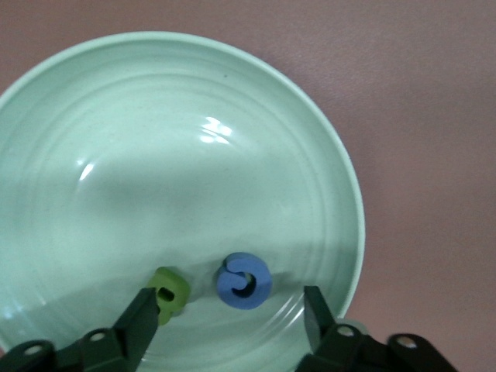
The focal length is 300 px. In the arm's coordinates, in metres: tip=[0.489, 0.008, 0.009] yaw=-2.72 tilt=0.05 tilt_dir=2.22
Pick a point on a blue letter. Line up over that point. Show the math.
Blue letter: pixel (244, 282)
Where the gripper would land: (230, 292)
Error right in the picture ≈ 0.008 m
Error up in the picture ≈ 0.006 m
Picture right, in the arm's axes = (cos(yaw), sin(yaw)) = (cos(-2.72), sin(-2.72)) = (-0.912, -0.409)
Picture up, in the arm's axes = (-sin(yaw), cos(yaw)) = (0.409, -0.912)
Move = error right × picture right + error up × picture up = 0.008 × (-0.912, -0.409) + 0.006 × (0.409, -0.912) = (-0.005, -0.009) m
Goal = tip + move = (0.489, 0.008) + (-0.005, -0.009) = (0.484, -0.001) m
Length of the move = √((-0.005)² + (-0.009)²) = 0.010 m
Lined up before the move (within 0.02 m)? 0.010 < 0.02, so yes
